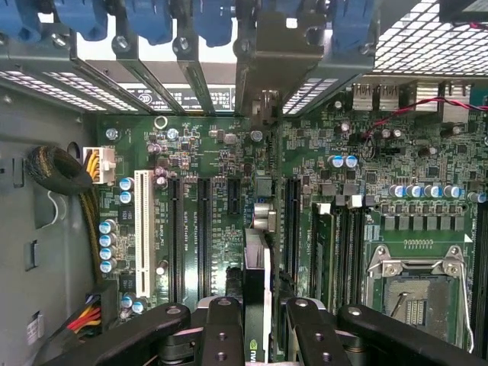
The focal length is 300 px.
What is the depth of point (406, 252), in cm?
21.9
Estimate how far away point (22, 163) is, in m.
0.145
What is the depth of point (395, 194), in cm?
20.8
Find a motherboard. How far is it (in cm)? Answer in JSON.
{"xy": [367, 215], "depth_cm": 21.6}
